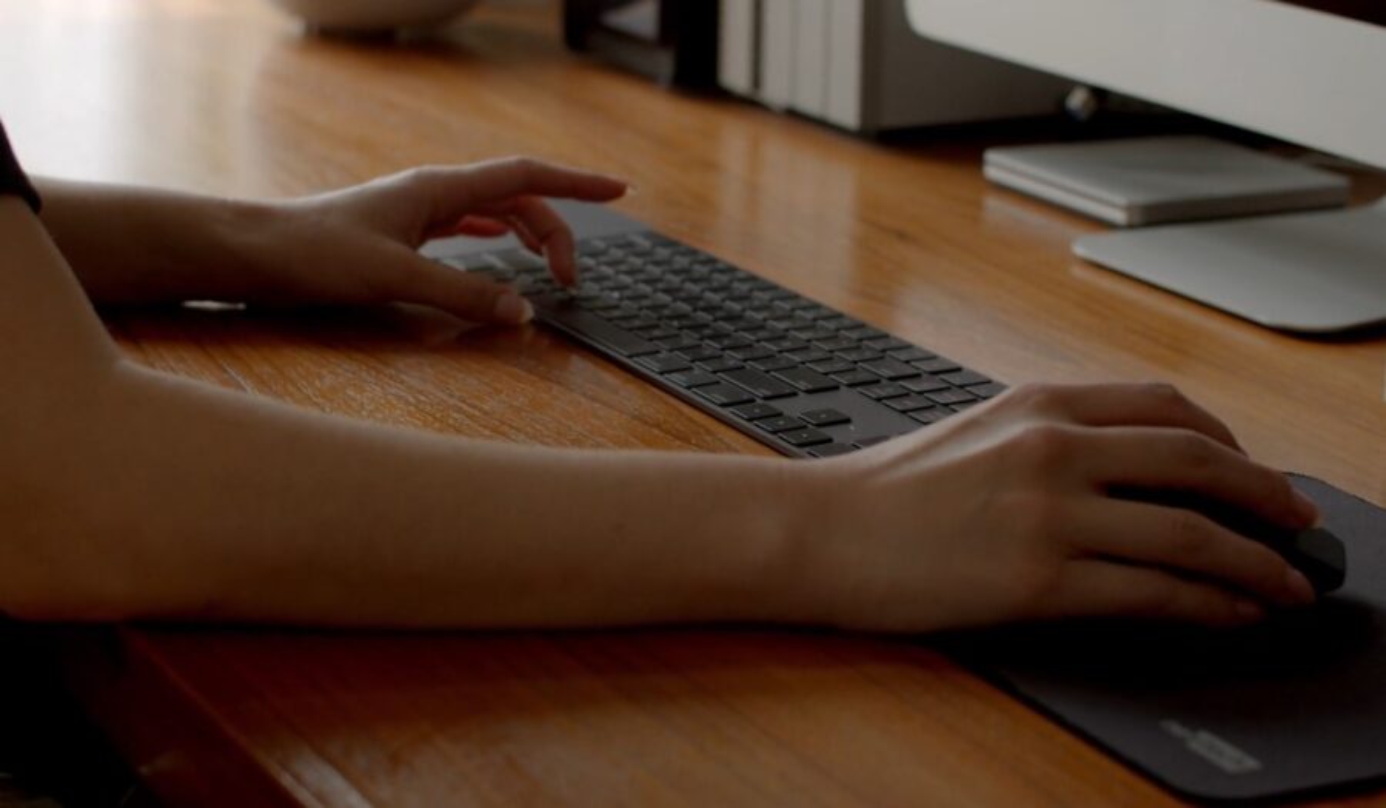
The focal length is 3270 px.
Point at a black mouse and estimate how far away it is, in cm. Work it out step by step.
Location: (1278, 539)
Endpoints: (1115, 493), (1346, 570)
Apparent span = √((1346 − 1115)² + (570 − 493)²) = 243 px
Actual span ≈ 7.8 cm
Depth = focal length × actual span / apparent span = 3270 × 7.8 / 243 = 105.0 cm
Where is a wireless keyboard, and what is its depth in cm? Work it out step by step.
Location: (738, 342)
Endpoints: (447, 254), (960, 411)
Apparent span = √((960 − 447)² + (411 − 254)²) = 536 px
Actual span ≈ 21.1 cm
Depth = focal length × actual span / apparent span = 3270 × 21.1 / 536 = 128.7 cm
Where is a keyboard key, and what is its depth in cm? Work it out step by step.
Location: (599, 331)
Endpoints: (542, 310), (656, 353)
Apparent span = √((656 − 542)² + (353 − 310)²) = 122 px
Actual span ≈ 4.9 cm
Depth = focal length × actual span / apparent span = 3270 × 4.9 / 122 = 131.3 cm
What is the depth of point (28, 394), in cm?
103.9
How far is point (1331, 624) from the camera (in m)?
1.051
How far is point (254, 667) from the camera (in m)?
1.015
